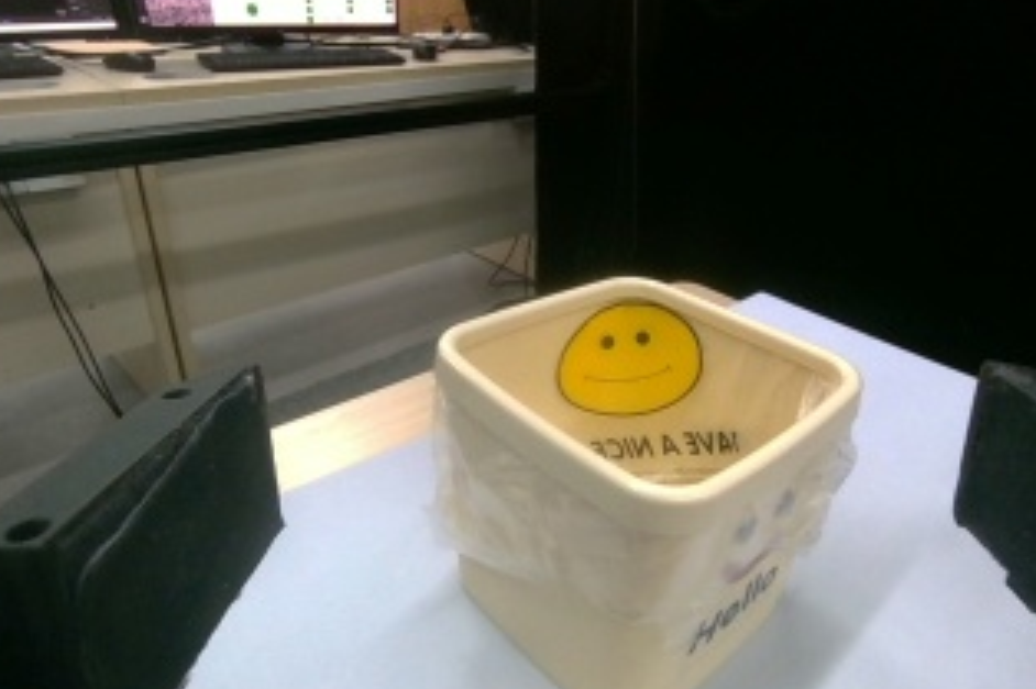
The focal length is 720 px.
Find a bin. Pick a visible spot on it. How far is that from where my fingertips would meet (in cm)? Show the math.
Where the fingertips would meet: pixel (605, 390), depth ≈ 11.4 cm
Bin: pixel (645, 449), depth ≈ 43.5 cm
Ahead = object depth - fingertip depth = 43.5 - 11.4 = 32.1 cm
Right of the fingertips ≈ 5.1 cm
Down from the fingertips ≈ 5.7 cm
Distance = sqrt(ahead^2 + right^2 + down^2) = sqrt(32.1^2 + 5.1^2 + 5.7^2) = 33.0 cm
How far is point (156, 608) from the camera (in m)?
0.063
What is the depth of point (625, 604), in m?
0.279
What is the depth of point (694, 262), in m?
1.604
